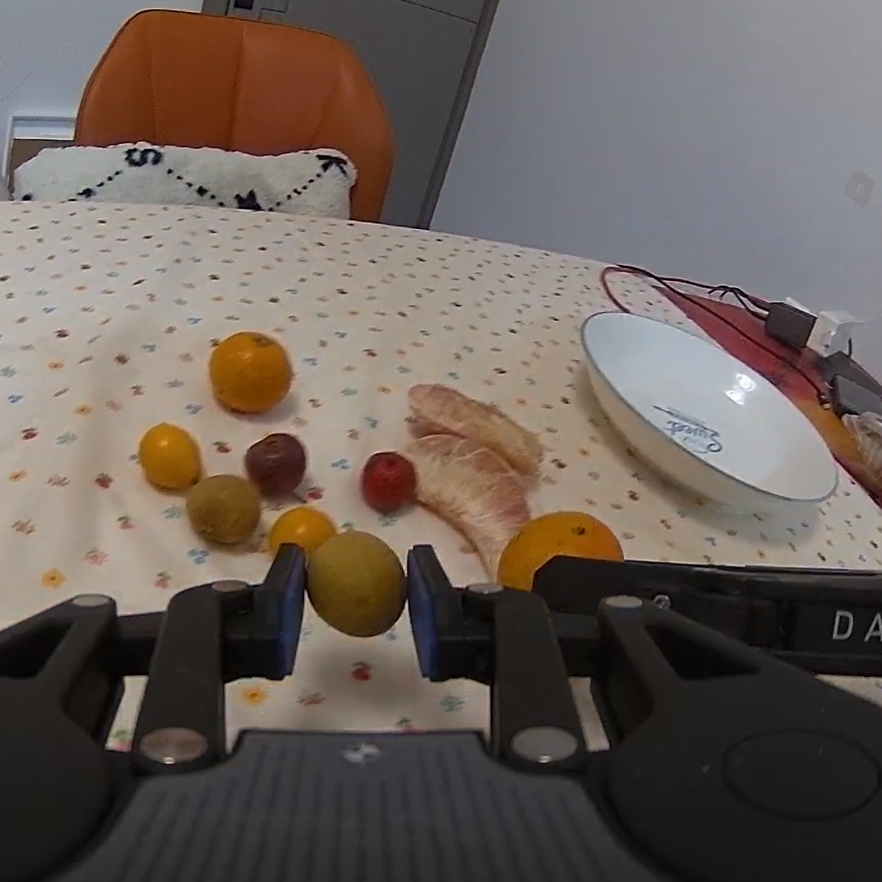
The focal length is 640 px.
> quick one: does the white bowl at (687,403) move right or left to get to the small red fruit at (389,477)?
left
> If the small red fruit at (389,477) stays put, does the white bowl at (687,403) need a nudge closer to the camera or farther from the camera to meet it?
closer
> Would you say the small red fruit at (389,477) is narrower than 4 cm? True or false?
true
